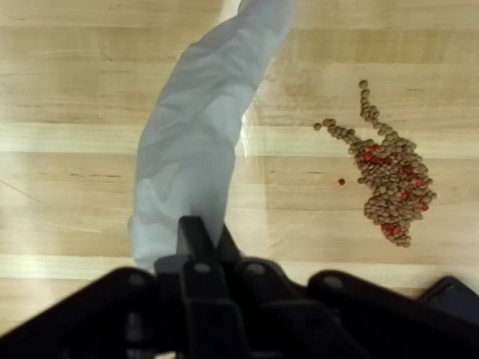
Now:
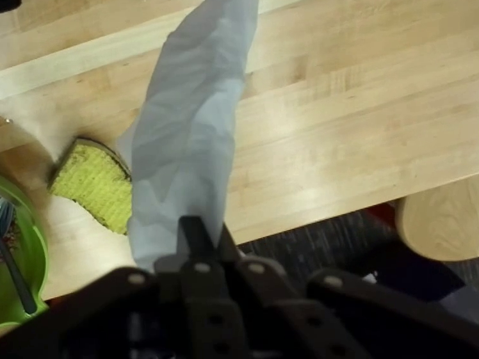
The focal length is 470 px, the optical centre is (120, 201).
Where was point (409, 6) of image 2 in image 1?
hidden
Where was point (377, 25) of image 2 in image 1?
hidden
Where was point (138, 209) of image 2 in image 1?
moved
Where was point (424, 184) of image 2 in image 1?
out of view
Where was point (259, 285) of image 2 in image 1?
on the gripper
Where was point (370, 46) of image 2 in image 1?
hidden
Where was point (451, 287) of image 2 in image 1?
out of view
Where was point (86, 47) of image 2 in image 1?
out of view
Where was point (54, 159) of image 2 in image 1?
out of view
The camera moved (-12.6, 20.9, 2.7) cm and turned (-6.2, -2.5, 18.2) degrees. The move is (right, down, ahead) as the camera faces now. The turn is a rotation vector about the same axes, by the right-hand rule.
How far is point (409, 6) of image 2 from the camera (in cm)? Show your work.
Same point in image 1: hidden, so can't triangulate
Estimated depth ≈ 45.4 cm
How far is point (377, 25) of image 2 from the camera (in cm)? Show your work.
Same point in image 1: hidden, so can't triangulate
Estimated depth ≈ 46.1 cm
